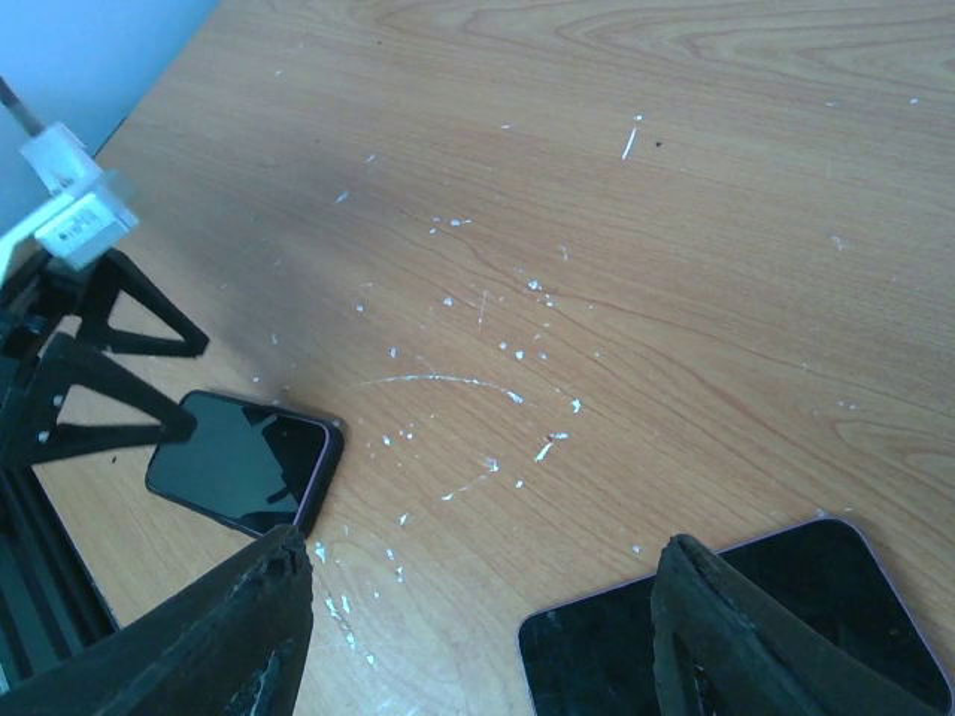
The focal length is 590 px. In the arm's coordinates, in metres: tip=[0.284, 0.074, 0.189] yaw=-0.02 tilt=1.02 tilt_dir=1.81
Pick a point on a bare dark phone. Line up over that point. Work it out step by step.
Bare dark phone: at (257, 466)
Going straight down, the gripper lands at: (658, 617)
Offset right in the image ≈ -0.227 m
Offset up in the image ≈ 0.091 m
Image right, in the arm's axes = (cos(yaw), sin(yaw)) = (cos(-0.02), sin(-0.02)) = (1.000, -0.020)
Image up, in the arm's axes = (-sin(yaw), cos(yaw)) = (0.020, 1.000)
Move = offset right × image right + offset up × image up = -0.227 × (1.000, -0.020) + 0.091 × (0.020, 1.000) = (-0.225, 0.096) m
Target = tip + move = (0.284, 0.074) + (-0.225, 0.096) = (0.059, 0.170) m
Length of the move = √((-0.225)² + 0.096²) = 0.245 m
Lined up before the move (within 0.02 m)? 0.245 ≥ 0.02, so no
